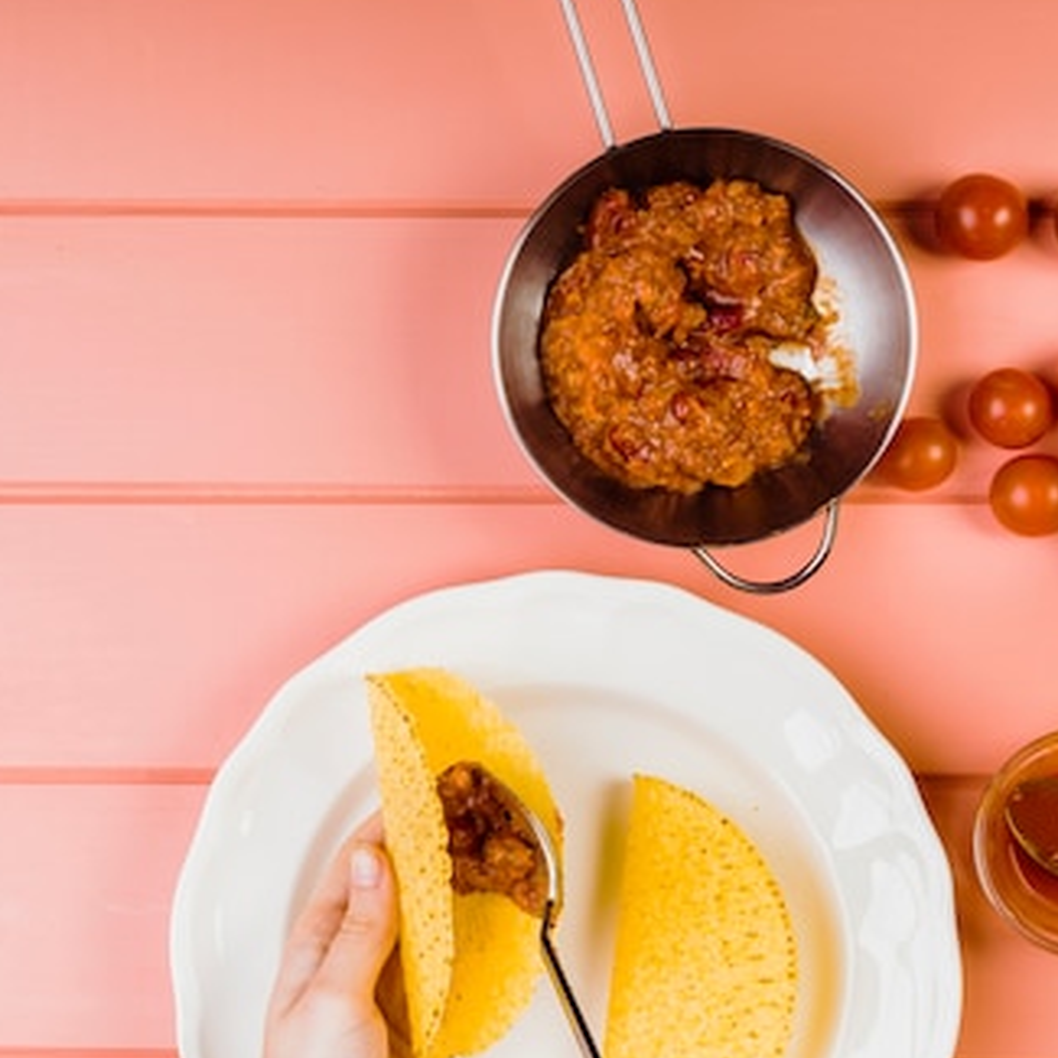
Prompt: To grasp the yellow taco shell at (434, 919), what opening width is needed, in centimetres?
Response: 5.4

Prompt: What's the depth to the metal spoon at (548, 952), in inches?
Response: 31.2

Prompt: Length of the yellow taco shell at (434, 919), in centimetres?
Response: 12.5

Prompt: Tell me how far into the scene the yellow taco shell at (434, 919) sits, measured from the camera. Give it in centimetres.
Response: 76.9

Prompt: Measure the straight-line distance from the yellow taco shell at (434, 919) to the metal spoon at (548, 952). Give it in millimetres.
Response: 46

